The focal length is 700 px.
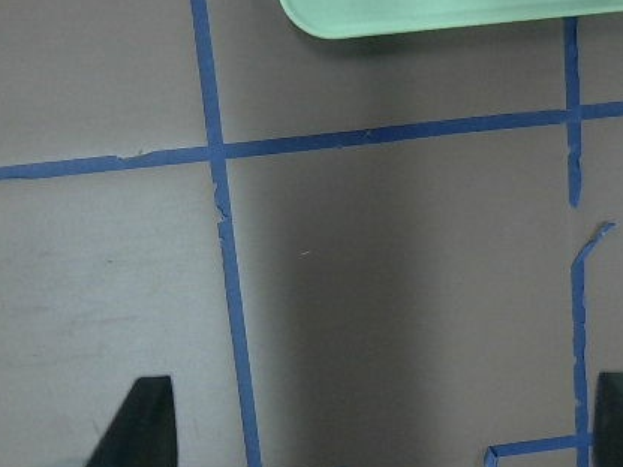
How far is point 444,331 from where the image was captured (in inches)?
19.09

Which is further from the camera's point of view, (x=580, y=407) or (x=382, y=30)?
(x=580, y=407)

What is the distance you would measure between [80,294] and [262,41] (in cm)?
20.3

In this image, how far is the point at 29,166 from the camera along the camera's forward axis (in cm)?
44.7

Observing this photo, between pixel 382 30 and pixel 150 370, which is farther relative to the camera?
pixel 150 370

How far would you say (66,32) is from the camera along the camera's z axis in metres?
0.433

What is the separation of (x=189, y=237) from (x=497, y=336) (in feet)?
0.731

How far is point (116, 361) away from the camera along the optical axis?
475 millimetres

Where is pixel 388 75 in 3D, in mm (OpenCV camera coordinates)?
(50, -102, 448)

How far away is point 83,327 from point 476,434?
28.4 cm

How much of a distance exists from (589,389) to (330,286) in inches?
8.02

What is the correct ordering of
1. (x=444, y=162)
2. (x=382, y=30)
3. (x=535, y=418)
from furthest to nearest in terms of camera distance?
(x=535, y=418) > (x=444, y=162) > (x=382, y=30)

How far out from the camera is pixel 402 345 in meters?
0.485

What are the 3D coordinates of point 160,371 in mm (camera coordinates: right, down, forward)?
(-102, 94, 479)

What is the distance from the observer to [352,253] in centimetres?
47.0

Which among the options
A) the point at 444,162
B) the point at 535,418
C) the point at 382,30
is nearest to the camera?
the point at 382,30

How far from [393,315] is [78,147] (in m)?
0.234

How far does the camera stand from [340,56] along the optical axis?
444 millimetres

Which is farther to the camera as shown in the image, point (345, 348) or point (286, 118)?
point (345, 348)

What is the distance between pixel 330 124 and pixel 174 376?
199mm

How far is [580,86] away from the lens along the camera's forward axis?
1.496 ft

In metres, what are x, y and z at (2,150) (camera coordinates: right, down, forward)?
(-0.194, -0.052, 0.445)

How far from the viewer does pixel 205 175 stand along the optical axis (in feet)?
1.491
